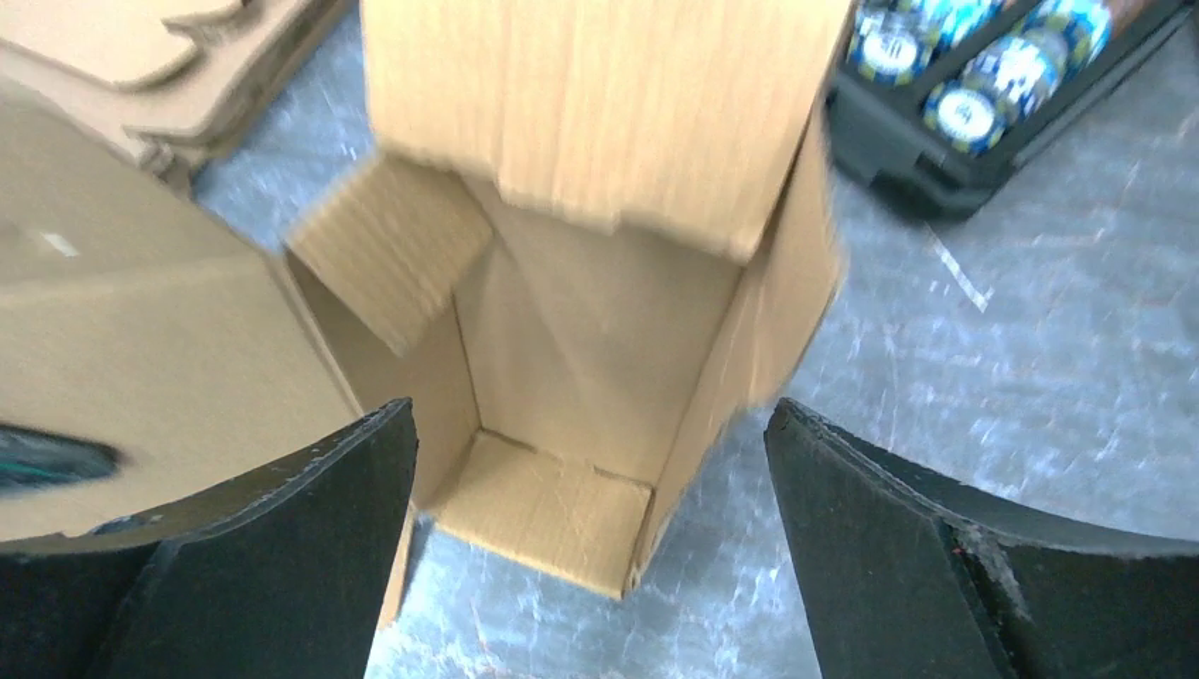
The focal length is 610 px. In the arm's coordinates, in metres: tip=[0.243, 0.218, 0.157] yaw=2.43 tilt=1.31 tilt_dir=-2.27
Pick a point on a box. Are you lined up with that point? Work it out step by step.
Box: pixel (563, 248)
Where the gripper would land, going straight down: (598, 505)
Error right in the image ~ -0.007 m
Error up in the image ~ 0.048 m
Image right, in the arm's axes = (cos(yaw), sin(yaw)) = (cos(2.43), sin(2.43)) = (-0.757, 0.653)
Image up, in the arm's axes = (-sin(yaw), cos(yaw)) = (-0.653, -0.757)
Move = error right * image right + error up * image up = -0.007 * (-0.757, 0.653) + 0.048 * (-0.653, -0.757) = (-0.026, -0.041) m
New position = tip + move = (0.243, 0.218) + (-0.026, -0.041) = (0.217, 0.177) m
Length of the move = sqrt((-0.026)**2 + (-0.041)**2) = 0.049 m
Lined up (within 0.02 m)? 0.049 >= 0.02, so no
